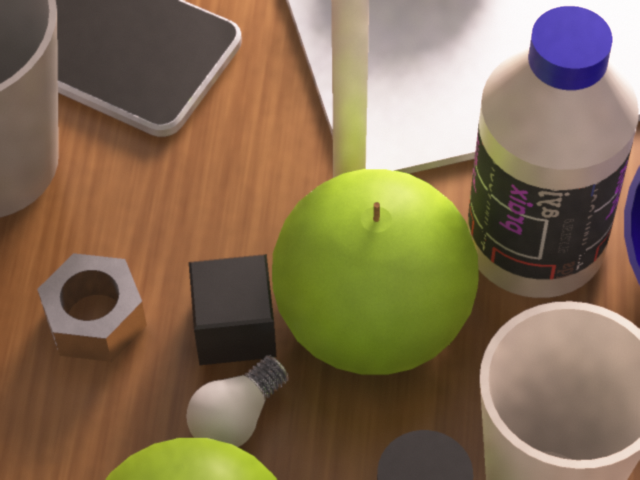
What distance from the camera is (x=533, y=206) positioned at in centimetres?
65.4

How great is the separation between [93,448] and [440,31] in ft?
0.85

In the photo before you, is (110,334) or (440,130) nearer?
(110,334)

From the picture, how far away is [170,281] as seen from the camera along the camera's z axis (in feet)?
2.35

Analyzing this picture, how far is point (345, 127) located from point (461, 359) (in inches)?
4.26

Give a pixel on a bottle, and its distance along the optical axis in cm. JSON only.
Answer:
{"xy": [551, 156], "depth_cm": 62.9}

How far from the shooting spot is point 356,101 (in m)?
0.68

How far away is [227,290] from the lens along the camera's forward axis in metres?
0.68

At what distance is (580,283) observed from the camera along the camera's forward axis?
0.71 meters

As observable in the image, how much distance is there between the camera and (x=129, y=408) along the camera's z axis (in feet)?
2.25

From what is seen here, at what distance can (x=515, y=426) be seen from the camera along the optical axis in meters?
0.65

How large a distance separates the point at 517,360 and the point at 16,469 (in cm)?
21.0

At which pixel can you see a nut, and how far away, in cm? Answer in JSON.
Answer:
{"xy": [81, 285], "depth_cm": 70.5}

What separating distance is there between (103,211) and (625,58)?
251 mm

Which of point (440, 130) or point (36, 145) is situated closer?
point (36, 145)

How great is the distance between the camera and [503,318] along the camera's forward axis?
70.5cm

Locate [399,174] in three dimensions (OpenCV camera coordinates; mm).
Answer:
(32, -26, 665)

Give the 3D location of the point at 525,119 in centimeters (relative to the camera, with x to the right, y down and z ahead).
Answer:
(7.8, -4.5, 62.8)

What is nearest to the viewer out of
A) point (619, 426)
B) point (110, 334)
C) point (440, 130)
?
point (619, 426)
